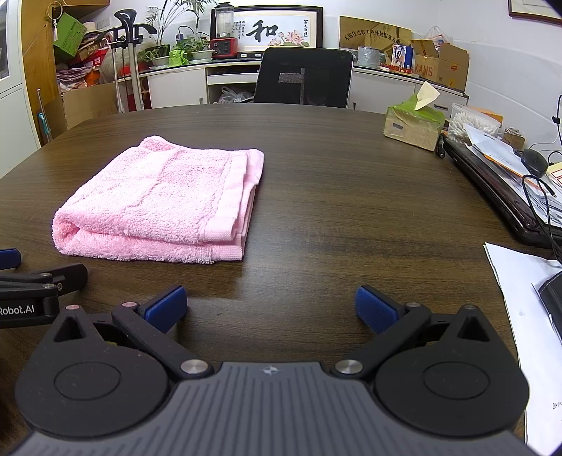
By what amount is the surface at (188, 224) deeper than the surface at (334, 352)?
Around 41 millimeters deeper.
What depth does the camera see the surface at (50, 263) at?
Around 167 millimeters.
Could you figure out which of the surface at (67, 262) and the surface at (162, 79) is farther away?
The surface at (162, 79) is the farther one.
Checking: how far is the surface at (50, 263) from the surface at (67, 262)?
I'd say 24 millimeters.
Can you tell how far the surface at (230, 299) is from the camera?
154 millimeters from the camera.
what is distance of the surface at (58, 212) to the camera
166 millimeters.
Can you estimate how far the surface at (334, 352) is from the surface at (58, 212)?
Best guess: 232 millimeters.
